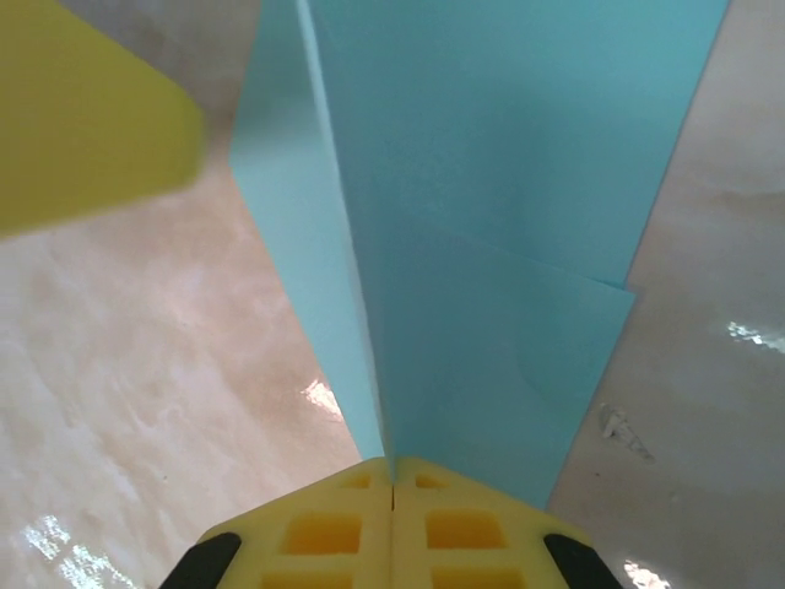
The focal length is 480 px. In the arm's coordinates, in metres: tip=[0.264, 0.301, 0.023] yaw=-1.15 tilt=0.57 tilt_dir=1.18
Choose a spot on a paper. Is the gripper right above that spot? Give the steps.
Paper: pixel (491, 221)
Where the gripper would land: (419, 458)
Gap right in the picture ≈ 0.015 m
Gap up in the picture ≈ 0.050 m
Picture right, in the arm's axes = (cos(yaw), sin(yaw)) = (cos(-1.15), sin(-1.15)) = (0.408, -0.913)
Picture up, in the arm's axes = (-sin(yaw), cos(yaw)) = (0.913, 0.408)
Move = gap right · picture right + gap up · picture up = 0.015 · (0.408, -0.913) + 0.050 · (0.913, 0.408) = (0.052, 0.007) m
Goal = tip + move = (0.264, 0.301) + (0.052, 0.007) = (0.316, 0.308) m
Distance to move = √(0.052² + 0.007²) = 0.052 m
Lined up (within 0.02 m)? 0.052 ≥ 0.02, so no
